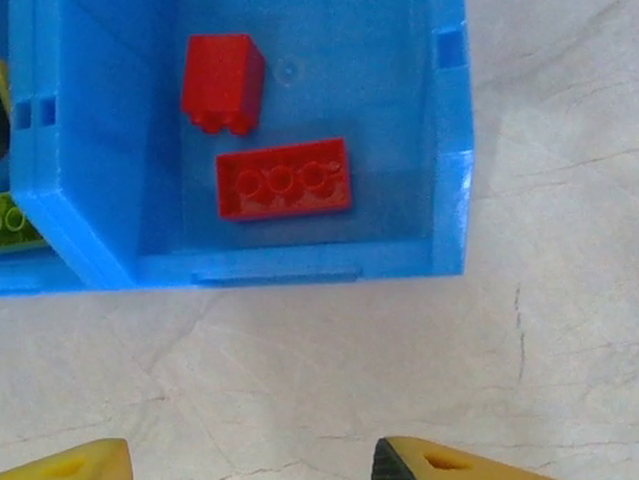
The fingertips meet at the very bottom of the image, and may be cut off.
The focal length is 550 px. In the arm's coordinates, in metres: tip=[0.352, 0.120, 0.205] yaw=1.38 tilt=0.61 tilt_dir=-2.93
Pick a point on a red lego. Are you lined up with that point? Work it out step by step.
Red lego: at (224, 68)
Going straight down, the gripper lands at: (354, 366)
Gap right in the picture ≈ -0.054 m
Gap up in the picture ≈ 0.147 m
Picture right, in the arm's axes = (cos(yaw), sin(yaw)) = (cos(1.38), sin(1.38)) = (0.190, 0.982)
Picture up, in the arm's axes = (-sin(yaw), cos(yaw)) = (-0.982, 0.190)
Move = gap right × picture right + gap up × picture up = -0.054 × (0.190, 0.982) + 0.147 × (-0.982, 0.190) = (-0.155, -0.025) m
Target = tip + move = (0.352, 0.120) + (-0.155, -0.025) = (0.197, 0.095) m
Length of the move = √((-0.155)² + (-0.025)²) = 0.157 m
Lined up (within 0.02 m)? 0.157 ≥ 0.02, so no
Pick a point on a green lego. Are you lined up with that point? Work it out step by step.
Green lego: at (0, 229)
Going straight down, the gripper lands at: (354, 366)
Gap right in the picture ≈ -0.194 m
Gap up in the picture ≈ 0.077 m
Picture right, in the arm's axes = (cos(yaw), sin(yaw)) = (cos(1.38), sin(1.38)) = (0.190, 0.982)
Picture up, in the arm's axes = (-sin(yaw), cos(yaw)) = (-0.982, 0.190)
Move = gap right × picture right + gap up × picture up = -0.194 × (0.190, 0.982) + 0.077 × (-0.982, 0.190) = (-0.112, -0.176) m
Target = tip + move = (0.352, 0.120) + (-0.112, -0.176) = (0.240, -0.056) m
Length of the move = √((-0.112)² + (-0.176)²) = 0.209 m
Lined up (within 0.02 m)? 0.209 ≥ 0.02, so no
